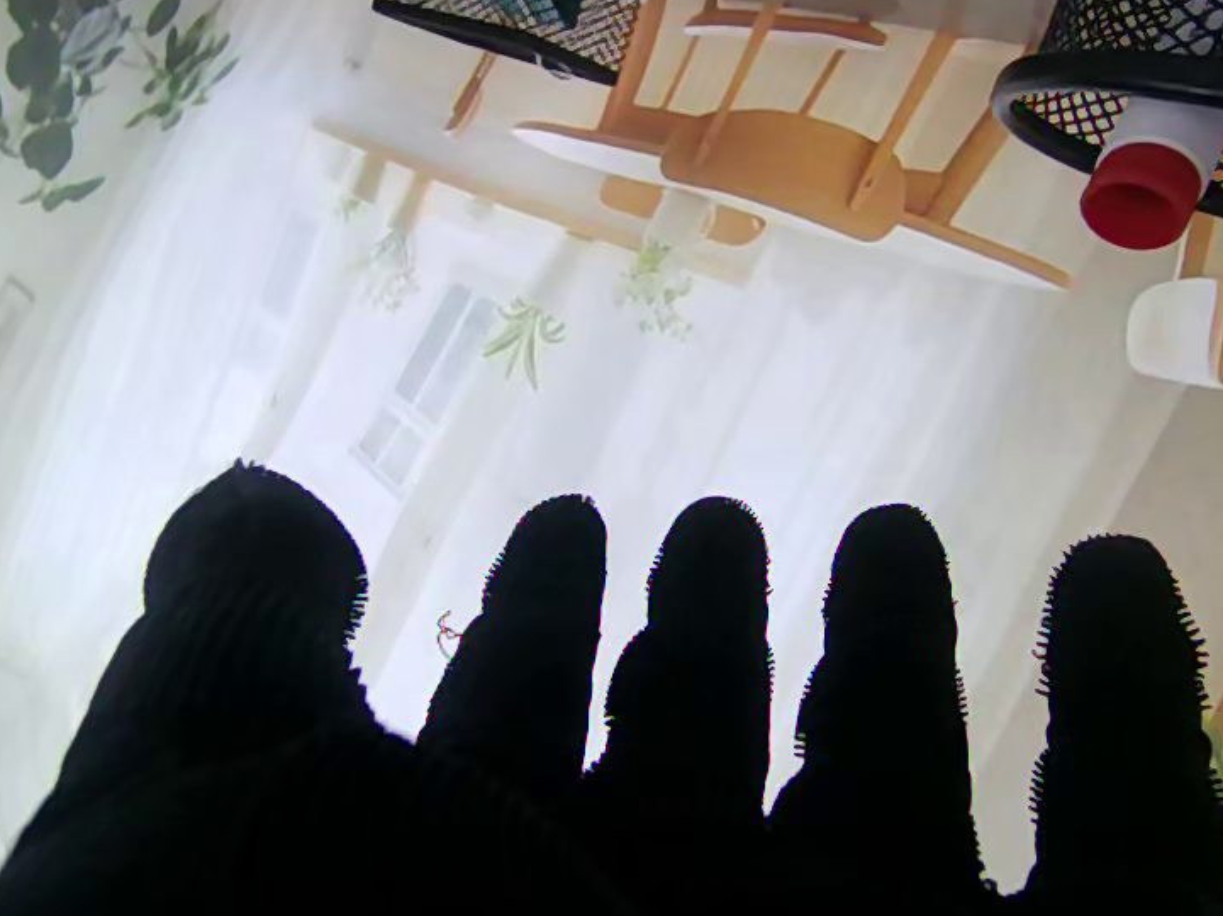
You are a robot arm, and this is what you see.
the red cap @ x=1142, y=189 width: 0.6 in.
